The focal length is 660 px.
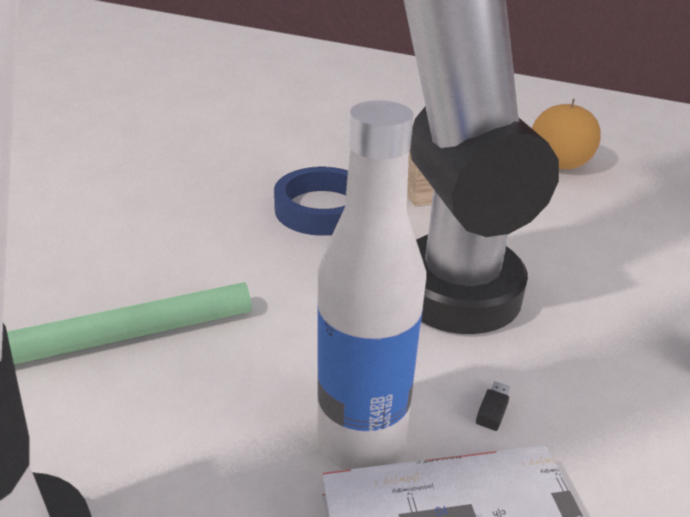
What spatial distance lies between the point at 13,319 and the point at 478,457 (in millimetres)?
378

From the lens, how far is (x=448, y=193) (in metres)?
0.461

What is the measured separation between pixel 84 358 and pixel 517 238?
0.407m

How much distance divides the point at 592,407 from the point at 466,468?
0.417 feet

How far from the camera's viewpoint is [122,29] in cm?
116.4

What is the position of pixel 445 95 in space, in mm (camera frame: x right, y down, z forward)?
(66, -107, 435)

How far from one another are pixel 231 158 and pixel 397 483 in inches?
19.13

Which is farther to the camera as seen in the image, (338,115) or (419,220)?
(338,115)

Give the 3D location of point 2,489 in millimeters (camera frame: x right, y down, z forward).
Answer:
(-142, 96, 274)

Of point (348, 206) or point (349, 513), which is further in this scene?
point (349, 513)

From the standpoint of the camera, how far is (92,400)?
46.5cm

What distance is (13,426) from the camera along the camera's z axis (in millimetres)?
261

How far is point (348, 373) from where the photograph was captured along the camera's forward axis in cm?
37.4

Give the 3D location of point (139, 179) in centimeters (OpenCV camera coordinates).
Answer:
(-22.6, -8.7, 72.6)

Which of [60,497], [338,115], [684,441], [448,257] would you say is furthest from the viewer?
[338,115]

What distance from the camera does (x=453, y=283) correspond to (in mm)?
528

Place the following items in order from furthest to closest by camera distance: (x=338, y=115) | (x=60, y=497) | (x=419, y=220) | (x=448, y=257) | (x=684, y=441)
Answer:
1. (x=338, y=115)
2. (x=419, y=220)
3. (x=448, y=257)
4. (x=684, y=441)
5. (x=60, y=497)

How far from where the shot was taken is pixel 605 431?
45.5 cm

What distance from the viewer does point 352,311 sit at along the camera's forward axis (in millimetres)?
347

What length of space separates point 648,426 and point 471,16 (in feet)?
0.986

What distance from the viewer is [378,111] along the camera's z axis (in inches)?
12.34

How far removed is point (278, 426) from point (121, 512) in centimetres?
11.0
